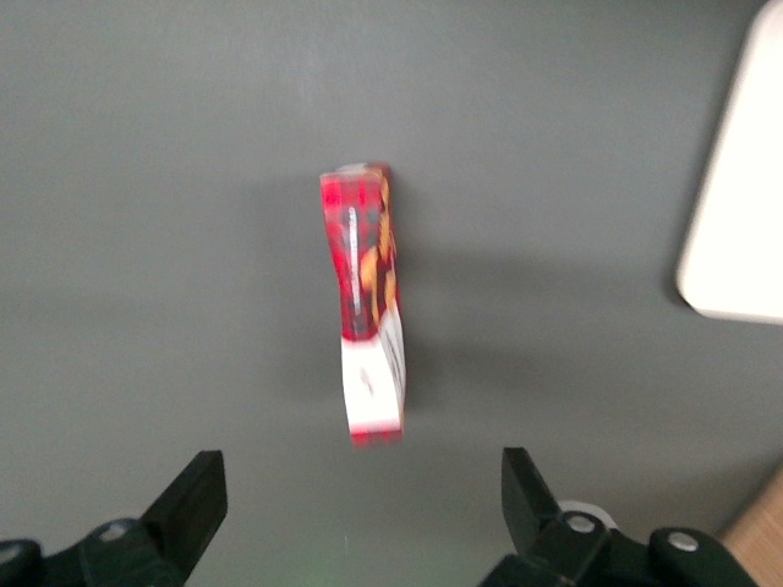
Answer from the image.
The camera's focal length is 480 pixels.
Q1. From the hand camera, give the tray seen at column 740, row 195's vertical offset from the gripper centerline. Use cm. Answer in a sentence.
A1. In tool coordinates, the vertical delta from the gripper's pointing axis to the tray seen at column 740, row 195 is 10.1 cm up.

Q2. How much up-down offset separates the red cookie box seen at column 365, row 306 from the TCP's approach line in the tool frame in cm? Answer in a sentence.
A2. Aligning the fingers with the red cookie box seen at column 365, row 306, as seen in the wrist camera, takes a vertical move of 1.4 cm up.

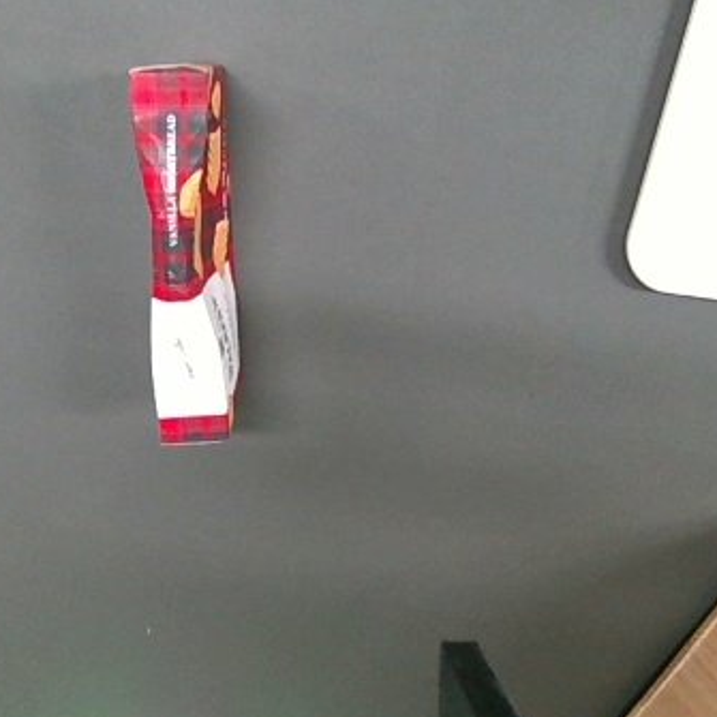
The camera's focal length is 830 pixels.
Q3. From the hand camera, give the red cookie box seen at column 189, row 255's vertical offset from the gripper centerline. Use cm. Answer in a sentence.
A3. In tool coordinates, the vertical delta from the gripper's pointing axis to the red cookie box seen at column 189, row 255 is 7.2 cm up.

